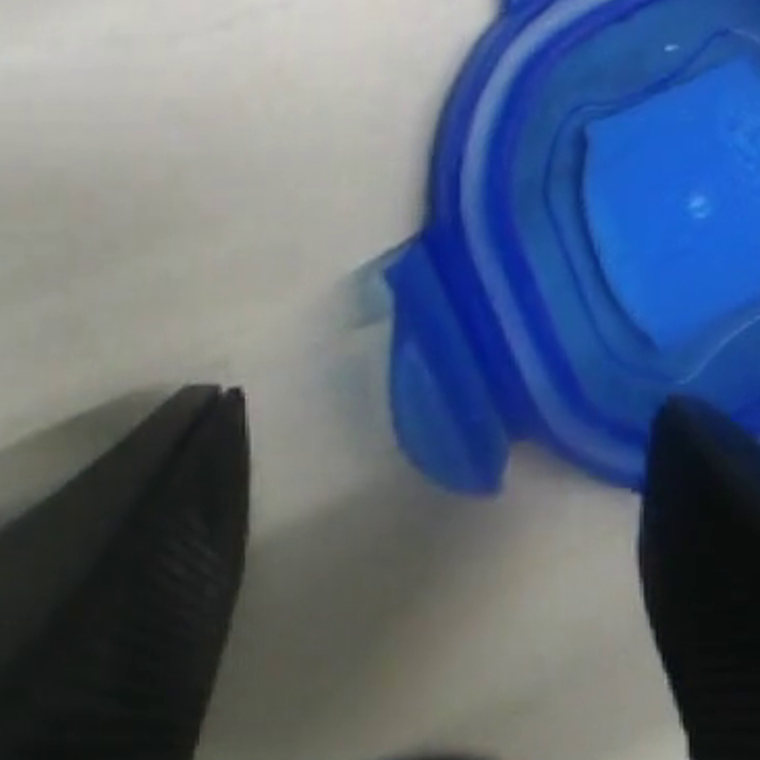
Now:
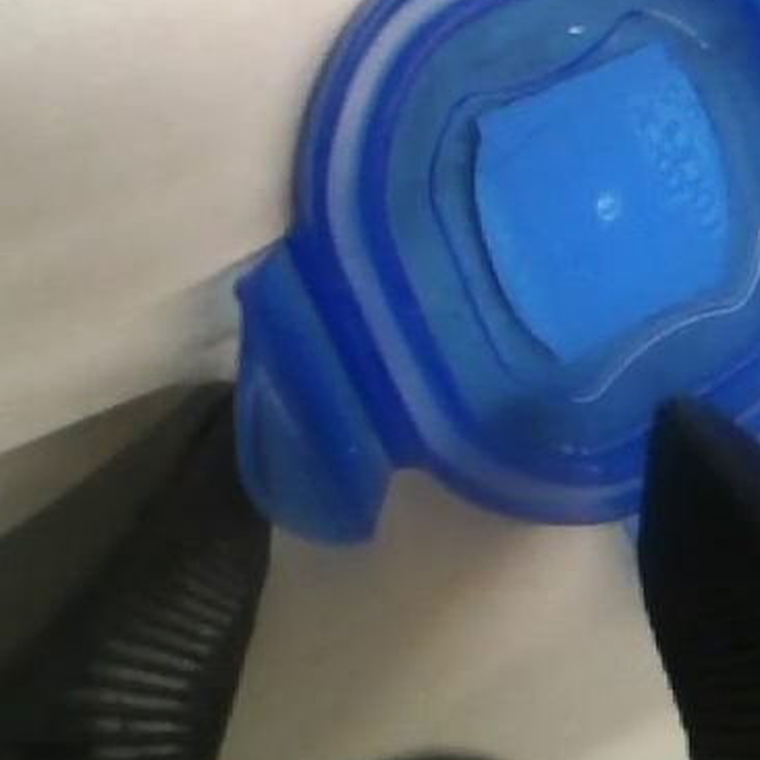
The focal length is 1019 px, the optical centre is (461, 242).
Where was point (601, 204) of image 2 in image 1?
[694, 203]
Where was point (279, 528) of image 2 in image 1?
[419, 491]
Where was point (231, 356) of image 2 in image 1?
[378, 338]
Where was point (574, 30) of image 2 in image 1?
[669, 47]
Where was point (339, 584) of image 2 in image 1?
[470, 544]
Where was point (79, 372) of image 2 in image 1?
[255, 351]
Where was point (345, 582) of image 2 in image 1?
[475, 542]
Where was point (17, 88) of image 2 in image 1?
[207, 109]
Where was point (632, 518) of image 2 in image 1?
hidden
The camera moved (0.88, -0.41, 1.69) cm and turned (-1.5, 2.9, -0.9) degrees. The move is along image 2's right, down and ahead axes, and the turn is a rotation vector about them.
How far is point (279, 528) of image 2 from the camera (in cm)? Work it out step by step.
Match in image 1: (419, 491)
Lens distortion: small
Corrected for the turn = (419, 491) rotated by (1.5, -2.9, 0.9) degrees = (364, 463)
Shift in x = 364 − 279 = 85 px
Pixels from centre = 364 − 461 = -97 px
Depth = (focal length × move right − pixels from centre × move ahead) ÷ shift = (1019 × 0.88 − (-97) × 1.69) ÷ 85 = (896.72 − (-163.93)) ÷ 85 = 1060.65 ÷ 85 = 12.5 cm
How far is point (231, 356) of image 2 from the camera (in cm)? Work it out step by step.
Match in image 1: (378, 338)
Lens distortion: small
Corrected for the turn = (378, 338) rotated by (1.5, -2.9, 0.9) degrees = (325, 310)
Shift in x = 325 − 231 = 94 px
Pixels from centre = 325 − 461 = -136 px
Depth = (focal length × move right − pixels from centre × move ahead) ÷ shift = (1019 × 0.88 − (-136) × 1.69) ÷ 94 = (896.72 − (-229.84)) ÷ 94 = 1126.56 ÷ 94 = 12.0 cm
